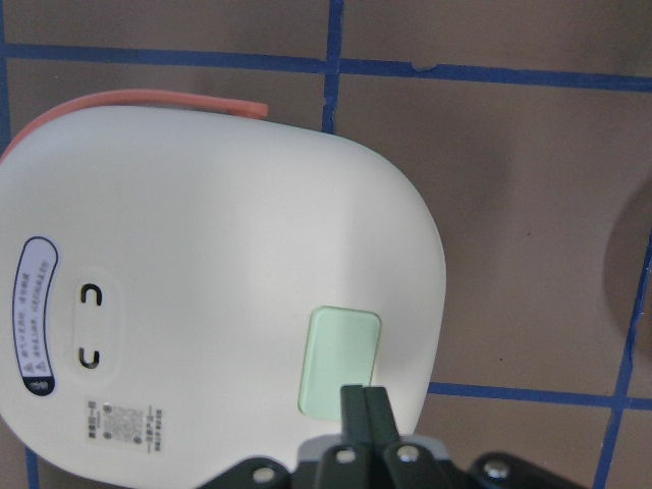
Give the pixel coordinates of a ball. I don't see a ball.
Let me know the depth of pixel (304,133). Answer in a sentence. The range from the camera to pixel (304,133) is 7 inches.
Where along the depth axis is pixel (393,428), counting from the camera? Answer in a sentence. Pixel (393,428) sits 5 inches from the camera.
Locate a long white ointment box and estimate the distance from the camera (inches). I don't see a long white ointment box.
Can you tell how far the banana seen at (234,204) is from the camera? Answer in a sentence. I can't answer that: there isn't a banana in the photo.
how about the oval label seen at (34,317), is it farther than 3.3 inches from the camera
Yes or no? Yes
